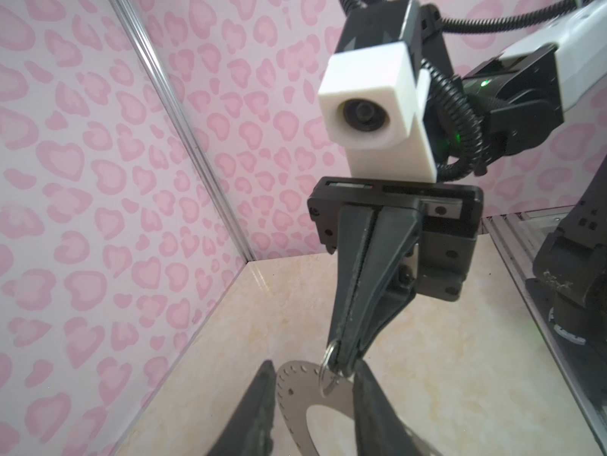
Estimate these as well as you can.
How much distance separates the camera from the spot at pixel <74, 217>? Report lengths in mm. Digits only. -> 503
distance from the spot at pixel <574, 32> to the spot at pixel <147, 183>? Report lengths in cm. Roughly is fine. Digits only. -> 74
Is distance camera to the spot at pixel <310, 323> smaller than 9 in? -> No.
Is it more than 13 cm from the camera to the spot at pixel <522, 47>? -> Yes.
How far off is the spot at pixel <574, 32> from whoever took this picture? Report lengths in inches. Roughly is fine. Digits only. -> 7
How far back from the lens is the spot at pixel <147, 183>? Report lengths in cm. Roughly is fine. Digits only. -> 64
